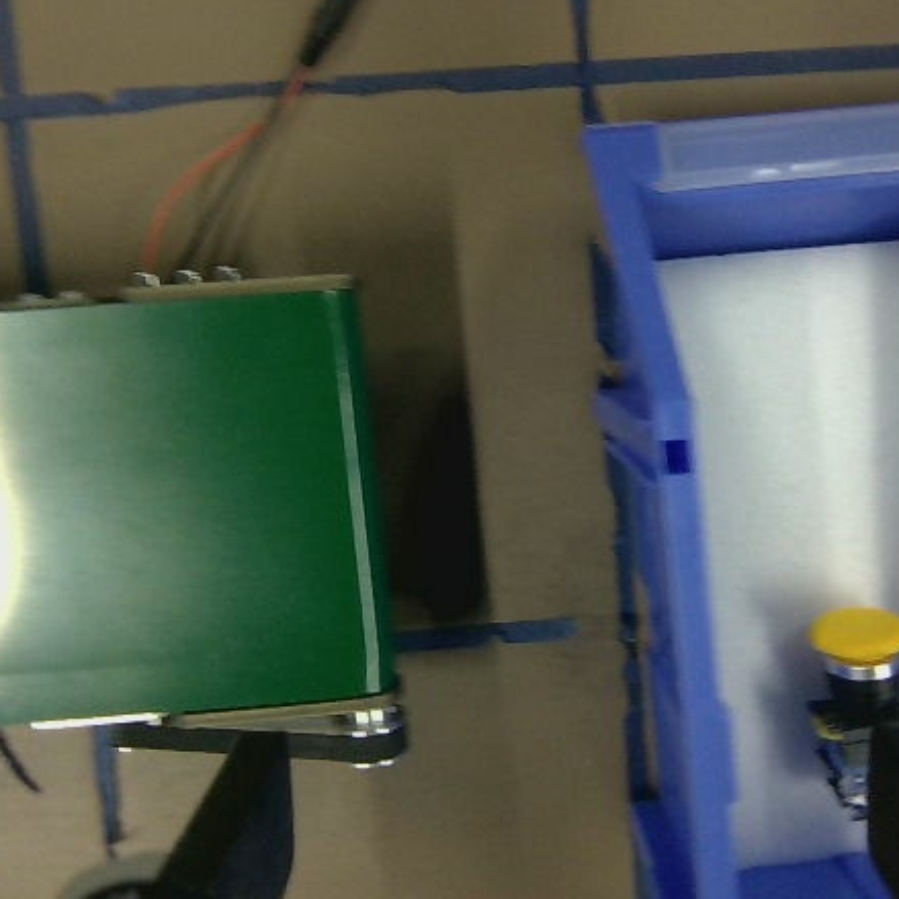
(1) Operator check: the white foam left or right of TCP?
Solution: right
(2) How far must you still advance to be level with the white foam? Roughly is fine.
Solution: 236 millimetres
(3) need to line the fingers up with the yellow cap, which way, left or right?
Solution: right
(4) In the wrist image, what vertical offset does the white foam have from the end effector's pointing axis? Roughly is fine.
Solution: 44 millimetres up
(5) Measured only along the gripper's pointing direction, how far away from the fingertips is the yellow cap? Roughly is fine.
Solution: 215 millimetres
